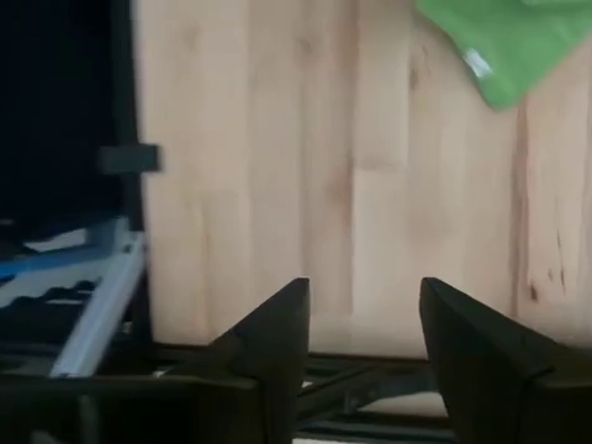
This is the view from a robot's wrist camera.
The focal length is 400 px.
Along the tool axis, the green towel @ 513,36 sits beyond the tool tip by 25.2 centimeters.
The gap between the jaw tips and the small white care label @ 477,63 is about 28.0 centimeters.
The sideways and vertical offset from the gripper's axis to the green towel @ 513,36 is 13.2 centimeters to the right and 8.5 centimeters up.
